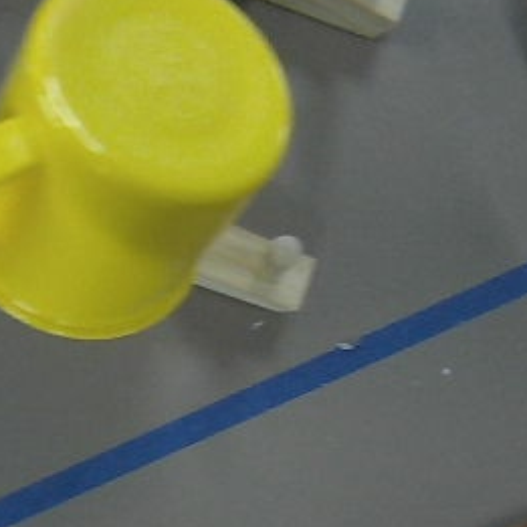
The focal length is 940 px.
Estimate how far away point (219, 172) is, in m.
0.210
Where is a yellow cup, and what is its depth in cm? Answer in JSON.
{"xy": [140, 128], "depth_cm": 20.5}
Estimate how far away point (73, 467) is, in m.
0.309
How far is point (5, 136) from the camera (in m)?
0.206
